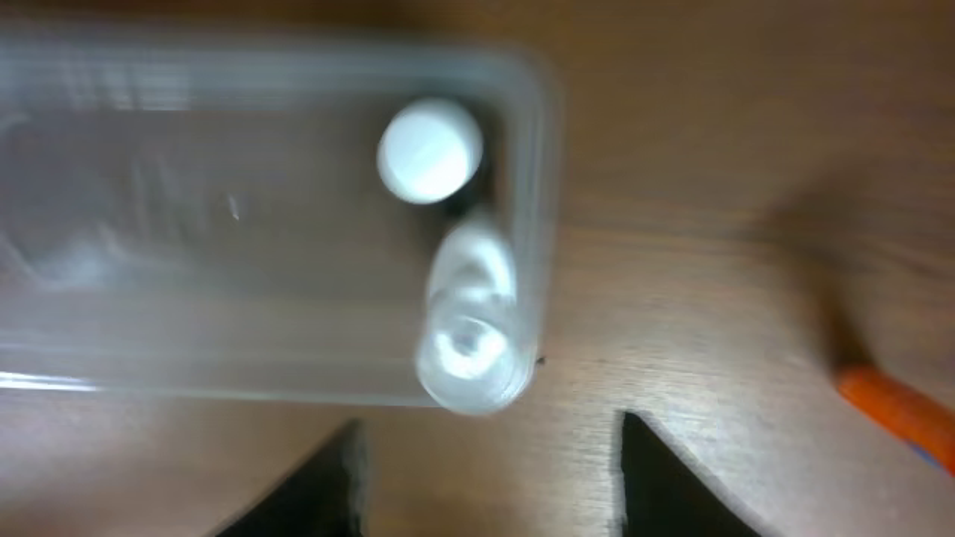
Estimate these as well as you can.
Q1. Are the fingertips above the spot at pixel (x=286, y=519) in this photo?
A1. Yes.

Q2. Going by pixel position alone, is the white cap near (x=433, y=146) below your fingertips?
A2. No.

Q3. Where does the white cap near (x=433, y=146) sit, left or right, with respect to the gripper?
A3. The white cap near (x=433, y=146)? left.

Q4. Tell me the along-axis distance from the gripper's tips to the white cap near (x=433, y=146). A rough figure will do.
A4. Still 0.09 m.

